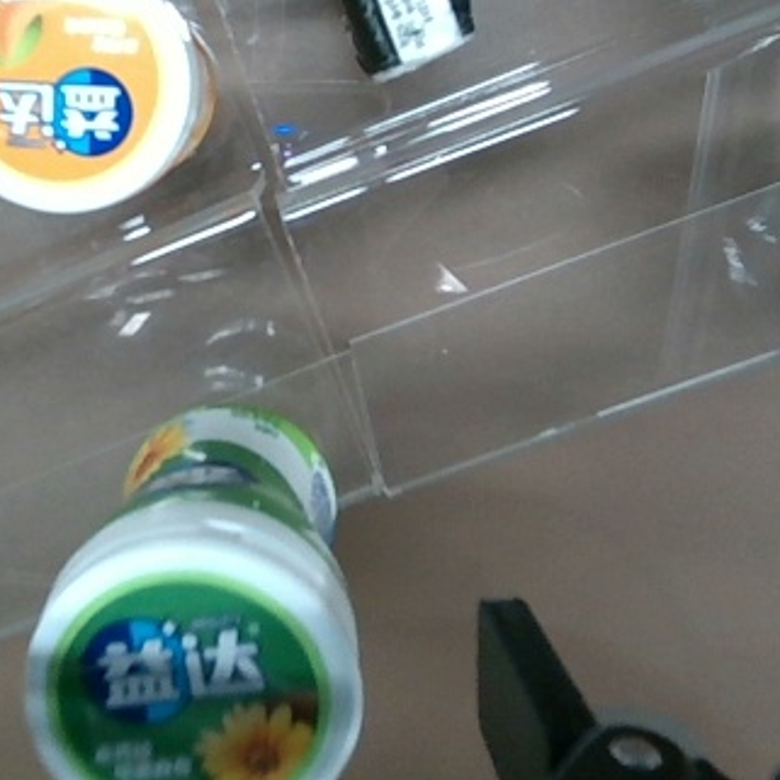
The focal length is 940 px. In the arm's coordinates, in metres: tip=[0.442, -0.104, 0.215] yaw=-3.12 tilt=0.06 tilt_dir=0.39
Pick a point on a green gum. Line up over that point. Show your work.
Green gum: at (193, 657)
Where the gripper would land: (212, 609)
Error right in the image ~ -0.002 m
Error up in the image ~ -0.004 m
Image right, in the arm's axes = (cos(yaw), sin(yaw)) = (cos(-3.12), sin(-3.12)) = (-1.000, -0.022)
Image up, in the arm's axes = (-sin(yaw), cos(yaw)) = (0.022, -1.000)
Move = error right * image right + error up * image up = -0.002 * (-1.000, -0.022) + (-0.004) * (0.022, -1.000) = (0.002, 0.004) m
Target = tip + move = (0.442, -0.104) + (0.002, 0.004) = (0.444, -0.100) m
Length of the move = sqrt(0.002**2 + 0.004**2) = 0.004 m
Lined up to begin with (within 0.02 m)? 0.004 < 0.02, so yes
